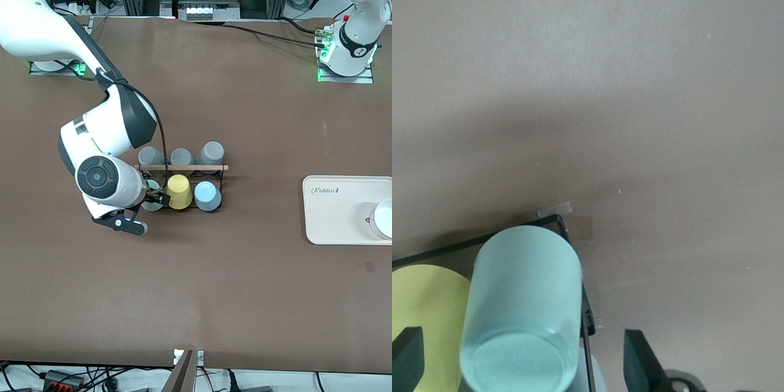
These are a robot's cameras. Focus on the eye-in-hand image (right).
<question>For the mint cup at x=522, y=327, what's the left/right correction for the gripper?</question>
<answer>Left by 2 mm.</answer>
